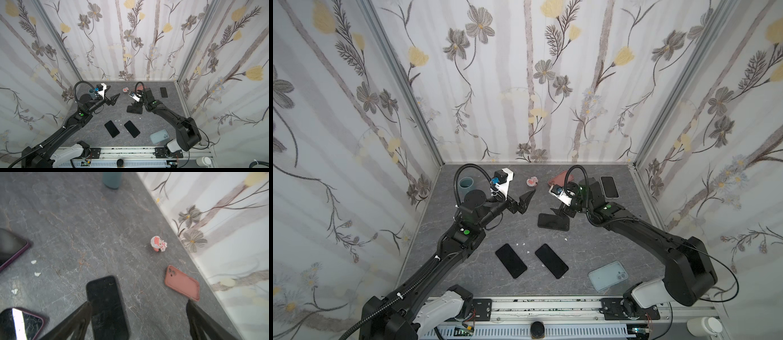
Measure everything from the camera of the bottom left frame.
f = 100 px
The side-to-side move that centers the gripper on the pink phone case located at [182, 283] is 16.7 centimeters to the right.
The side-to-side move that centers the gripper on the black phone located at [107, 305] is 7.2 centimeters to the left.
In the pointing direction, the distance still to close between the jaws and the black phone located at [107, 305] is 9.2 centimeters.
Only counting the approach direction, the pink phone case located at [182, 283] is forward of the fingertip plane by 20.4 centimeters.
